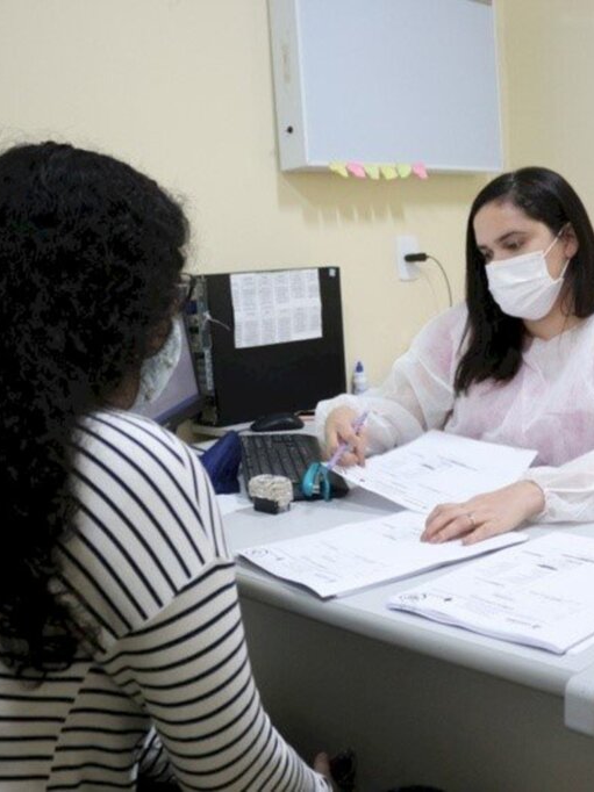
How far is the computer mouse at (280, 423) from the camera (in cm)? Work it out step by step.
Edge pixels: (250, 426), (304, 422)
Physical size across the line of sight ~ 11.9 cm
Apparent size = sqrt((304 - 250)**2 + (426 - 422)**2) = 54 px
Focal length ~ 880 px
Depth = focal length * physical size / apparent size = 880 * 11.9 / 54 = 193.9 cm
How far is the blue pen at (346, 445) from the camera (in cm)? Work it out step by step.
Edge pixels: (367, 412), (329, 469)
Physical size across the line of sight ~ 12.4 cm
Apparent size = sqrt((367 - 329)**2 + (469 - 412)**2) = 69 px
Depth = focal length * physical size / apparent size = 880 * 12.4 / 69 = 158.1 cm
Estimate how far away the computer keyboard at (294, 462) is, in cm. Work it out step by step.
Edge pixels: (239, 481), (345, 481)
Physical size across the line of sight ~ 18.8 cm
Apparent size = 345 - 239 = 106 px
Depth = focal length * physical size / apparent size = 880 * 18.8 / 106 = 156.1 cm
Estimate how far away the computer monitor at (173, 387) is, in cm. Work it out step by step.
Edge pixels: (181, 325), (141, 415)
Physical size across the line of sight ~ 20.5 cm
Apparent size = sqrt((181 - 141)**2 + (415 - 325)**2) = 98 px
Depth = focal length * physical size / apparent size = 880 * 20.5 / 98 = 184.1 cm
